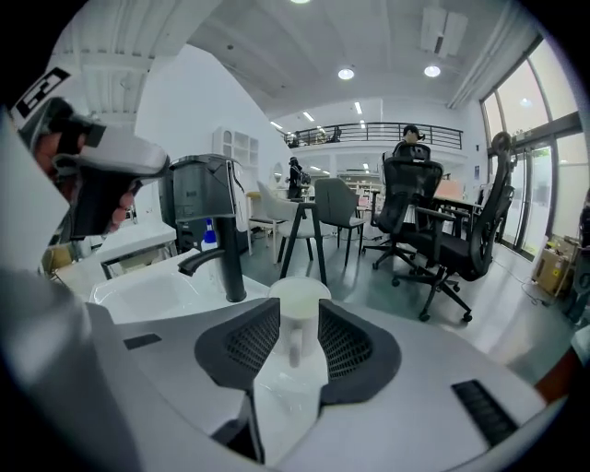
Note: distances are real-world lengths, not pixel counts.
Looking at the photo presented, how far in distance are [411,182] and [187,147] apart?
9.425 feet

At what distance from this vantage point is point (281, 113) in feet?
18.190

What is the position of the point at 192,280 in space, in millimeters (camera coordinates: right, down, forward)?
(-280, 127, 314)

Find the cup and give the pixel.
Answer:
(297, 290)

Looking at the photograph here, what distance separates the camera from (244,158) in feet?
8.218

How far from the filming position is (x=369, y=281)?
1.047 m

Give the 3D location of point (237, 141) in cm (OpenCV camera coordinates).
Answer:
(-112.6, -175.4, 227.2)

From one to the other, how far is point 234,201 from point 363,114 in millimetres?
7112

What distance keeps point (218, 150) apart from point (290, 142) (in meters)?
5.060

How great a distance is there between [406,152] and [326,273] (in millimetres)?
1197

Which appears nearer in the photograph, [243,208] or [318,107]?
[243,208]

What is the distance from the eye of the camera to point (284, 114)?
5.565 m

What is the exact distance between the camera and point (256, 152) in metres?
2.759

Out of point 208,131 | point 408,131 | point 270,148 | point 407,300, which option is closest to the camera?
point 407,300

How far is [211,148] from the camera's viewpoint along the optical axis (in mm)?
2041

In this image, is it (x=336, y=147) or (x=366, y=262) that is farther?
(x=336, y=147)

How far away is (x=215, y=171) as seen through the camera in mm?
1050

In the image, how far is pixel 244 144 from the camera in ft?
7.989

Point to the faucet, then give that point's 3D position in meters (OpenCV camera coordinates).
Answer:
[228,263], at (-0.128, 0.056, 0.243)
